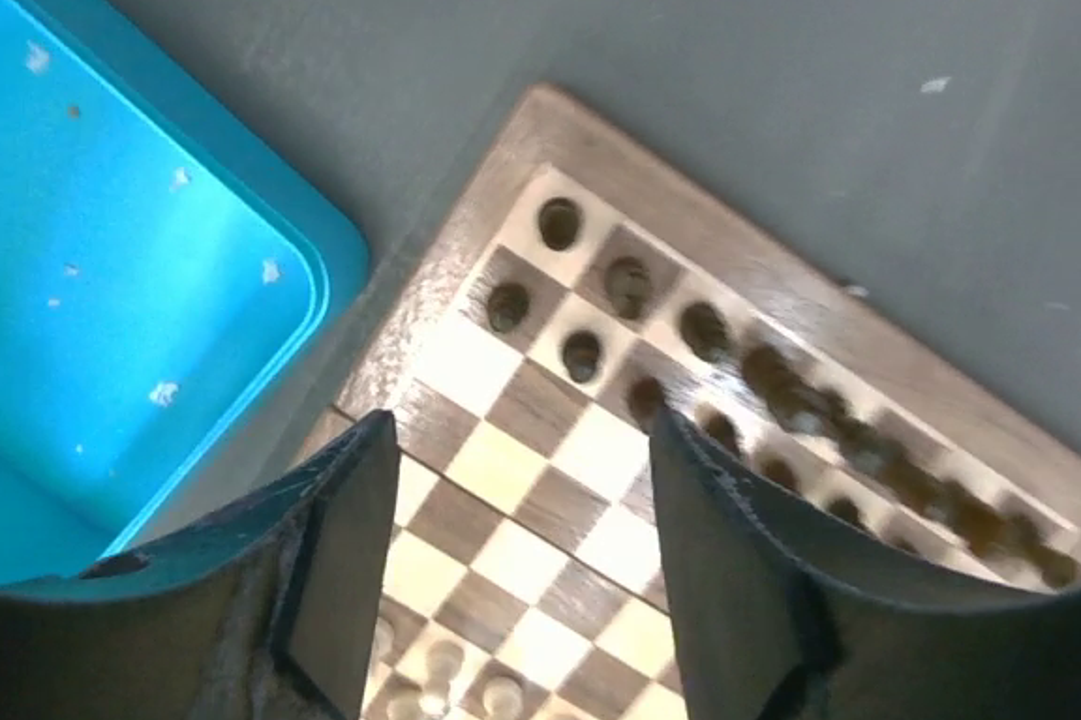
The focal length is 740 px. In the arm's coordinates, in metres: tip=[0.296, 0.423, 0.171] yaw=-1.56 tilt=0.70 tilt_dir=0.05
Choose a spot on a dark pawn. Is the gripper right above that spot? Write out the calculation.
Dark pawn: at (584, 349)
Where the gripper would land: (539, 321)
Error right in the image ≈ 0.016 m
Error up in the image ≈ -0.010 m
Image right, in the arm's axes = (cos(yaw), sin(yaw)) = (cos(-1.56), sin(-1.56)) = (0.011, -1.000)
Image up, in the arm's axes = (-sin(yaw), cos(yaw)) = (1.000, 0.011)
Move = error right * image right + error up * image up = 0.016 * (0.011, -1.000) + (-0.010) * (1.000, 0.011) = (-0.010, -0.016) m
Target = tip + move = (0.296, 0.423) + (-0.010, -0.016) = (0.286, 0.407) m
Length of the move = sqrt((-0.010)^2 + (-0.016)^2) = 0.019 m
Lined up (within 0.02 m)? 0.019 < 0.02, so yes
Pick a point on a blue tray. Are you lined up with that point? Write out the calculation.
Blue tray: at (141, 261)
Where the gripper would land: (539, 321)
Error right in the image ≈ -0.162 m
Error up in the image ≈ 0.017 m
Image right, in the arm's axes = (cos(yaw), sin(yaw)) = (cos(-1.56), sin(-1.56)) = (0.011, -1.000)
Image up, in the arm's axes = (-sin(yaw), cos(yaw)) = (1.000, 0.011)
Move = error right * image right + error up * image up = -0.162 * (0.011, -1.000) + 0.017 * (1.000, 0.011) = (0.015, 0.162) m
Target = tip + move = (0.296, 0.423) + (0.015, 0.162) = (0.311, 0.585) m
Length of the move = sqrt(0.015^2 + 0.162^2) = 0.163 m
Lined up (within 0.02 m)? 0.163 >= 0.02, so no
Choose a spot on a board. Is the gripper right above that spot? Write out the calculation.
Board: at (526, 561)
Where the gripper would land: (539, 321)
Error right in the image ≈ -0.005 m
Error up in the image ≈ -0.099 m
Image right, in the arm's axes = (cos(yaw), sin(yaw)) = (cos(-1.56), sin(-1.56)) = (0.011, -1.000)
Image up, in the arm's axes = (-sin(yaw), cos(yaw)) = (1.000, 0.011)
Move = error right * image right + error up * image up = -0.005 * (0.011, -1.000) + (-0.099) * (1.000, 0.011) = (-0.099, 0.004) m
Target = tip + move = (0.296, 0.423) + (-0.099, 0.004) = (0.197, 0.427) m
Length of the move = sqrt((-0.099)^2 + 0.004^2) = 0.099 m
Lined up (within 0.02 m)? 0.099 >= 0.02, so no
